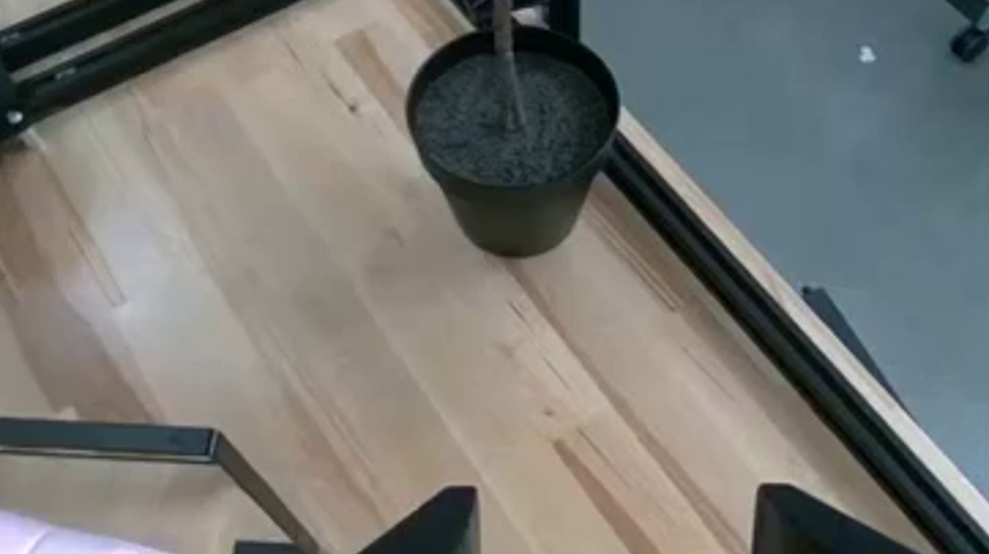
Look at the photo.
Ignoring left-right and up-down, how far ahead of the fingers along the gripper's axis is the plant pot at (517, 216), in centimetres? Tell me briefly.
Close to 42 cm.
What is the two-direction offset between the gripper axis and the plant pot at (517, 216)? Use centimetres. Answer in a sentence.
Move the gripper 3 cm to the left and 4 cm down.
